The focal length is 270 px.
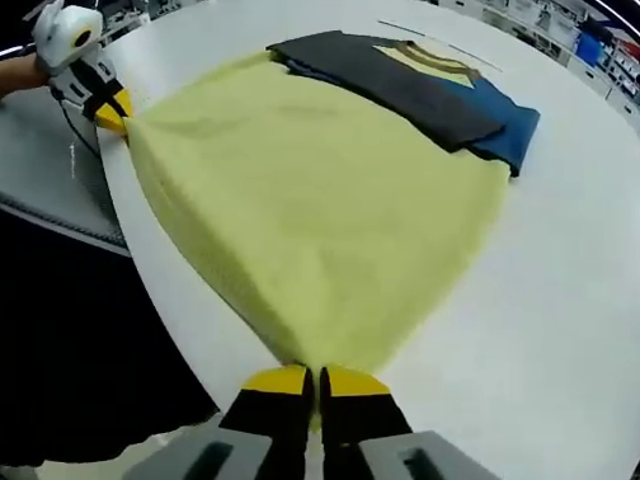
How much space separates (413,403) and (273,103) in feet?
0.855

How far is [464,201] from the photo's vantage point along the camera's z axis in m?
0.164

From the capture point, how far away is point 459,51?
13.56 inches

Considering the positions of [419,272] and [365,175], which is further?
[365,175]

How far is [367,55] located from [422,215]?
26.3cm

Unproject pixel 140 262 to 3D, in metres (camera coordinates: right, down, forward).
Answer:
(-0.122, 0.015, 0.152)

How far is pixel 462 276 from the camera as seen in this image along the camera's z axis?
0.138m

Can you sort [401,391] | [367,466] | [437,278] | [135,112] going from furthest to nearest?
1. [135,112]
2. [437,278]
3. [401,391]
4. [367,466]

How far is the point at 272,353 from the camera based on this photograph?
12.1 cm

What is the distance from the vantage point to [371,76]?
25.4cm

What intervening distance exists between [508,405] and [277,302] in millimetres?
142

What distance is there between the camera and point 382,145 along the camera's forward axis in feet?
0.625

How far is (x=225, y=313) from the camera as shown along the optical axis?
0.134 meters

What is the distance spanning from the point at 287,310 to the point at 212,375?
0.178 feet

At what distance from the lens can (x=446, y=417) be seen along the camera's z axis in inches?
4.01

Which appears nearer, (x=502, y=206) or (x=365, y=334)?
(x=365, y=334)

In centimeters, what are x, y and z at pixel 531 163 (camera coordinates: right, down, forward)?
(20.5, -7.4, 19.2)

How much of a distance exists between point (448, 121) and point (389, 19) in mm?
452

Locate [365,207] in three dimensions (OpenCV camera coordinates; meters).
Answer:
(0.027, -0.019, 0.159)

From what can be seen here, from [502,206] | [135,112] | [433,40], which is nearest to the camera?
[502,206]

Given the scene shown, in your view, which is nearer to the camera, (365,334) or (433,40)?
(365,334)

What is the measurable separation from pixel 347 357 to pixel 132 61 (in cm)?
74.5

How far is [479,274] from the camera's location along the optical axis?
138 mm
